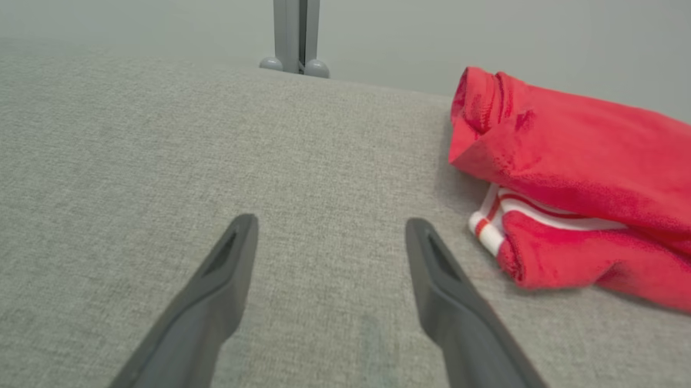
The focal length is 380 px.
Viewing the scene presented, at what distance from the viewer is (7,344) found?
11.5 centimetres

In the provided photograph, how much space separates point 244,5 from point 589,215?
0.53 metres

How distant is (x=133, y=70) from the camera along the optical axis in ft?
0.89

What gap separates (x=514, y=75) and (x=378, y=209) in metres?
0.47

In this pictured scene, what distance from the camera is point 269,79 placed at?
28.6 cm

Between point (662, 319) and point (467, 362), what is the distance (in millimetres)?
140

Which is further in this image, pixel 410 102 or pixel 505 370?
pixel 410 102

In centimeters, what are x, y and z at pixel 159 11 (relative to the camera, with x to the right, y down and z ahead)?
(-28.3, -27.6, 55.9)

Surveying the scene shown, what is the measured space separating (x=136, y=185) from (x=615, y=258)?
211 millimetres

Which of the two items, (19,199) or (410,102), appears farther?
(410,102)

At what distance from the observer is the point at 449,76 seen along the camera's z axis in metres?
0.57

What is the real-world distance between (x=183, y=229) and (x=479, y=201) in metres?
0.14

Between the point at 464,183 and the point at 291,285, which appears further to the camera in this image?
the point at 464,183

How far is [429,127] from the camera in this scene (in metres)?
0.25

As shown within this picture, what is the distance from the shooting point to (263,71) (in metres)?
0.30

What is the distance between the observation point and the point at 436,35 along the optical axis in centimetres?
53.5

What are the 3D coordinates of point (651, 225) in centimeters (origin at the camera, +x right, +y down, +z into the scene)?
(12.9, 1.3, 15.8)

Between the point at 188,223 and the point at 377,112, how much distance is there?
0.15m

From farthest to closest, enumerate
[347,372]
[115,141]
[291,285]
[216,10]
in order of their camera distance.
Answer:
[216,10]
[115,141]
[291,285]
[347,372]

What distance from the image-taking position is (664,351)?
0.14 metres

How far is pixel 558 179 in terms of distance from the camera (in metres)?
0.16

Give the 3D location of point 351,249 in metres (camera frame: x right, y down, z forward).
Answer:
(0.002, 0.024, 0.160)

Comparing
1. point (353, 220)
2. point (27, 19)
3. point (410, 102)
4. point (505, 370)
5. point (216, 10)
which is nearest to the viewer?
point (505, 370)
